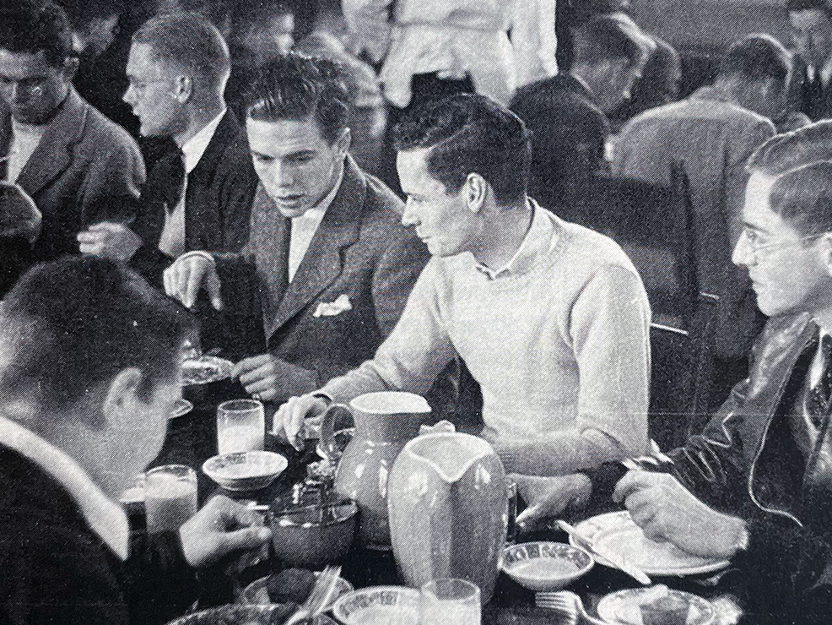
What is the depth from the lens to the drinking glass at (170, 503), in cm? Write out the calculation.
Edge pixels: (170, 464), (170, 530)
True size across the line of sight ≈ 9.4 cm
Size in pixels = 530 − 464 = 66 px
Focal length ≈ 960 px
Depth = focal length × true size / size in pixels = 960 × 9.4 / 66 = 136.7 cm
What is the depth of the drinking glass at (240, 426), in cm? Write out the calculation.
Edge pixels: (242, 398), (242, 451)
True size across the line of sight ≈ 8.6 cm
Size in pixels = 451 − 398 = 53 px
Depth = focal length × true size / size in pixels = 960 × 8.6 / 53 = 155.8 cm
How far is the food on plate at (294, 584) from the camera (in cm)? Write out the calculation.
Edge pixels: (266, 585), (314, 585)
True size across the line of sight ≈ 6.3 cm
Size in pixels = 314 − 266 = 48 px
Depth = focal length × true size / size in pixels = 960 × 6.3 / 48 = 126.0 cm
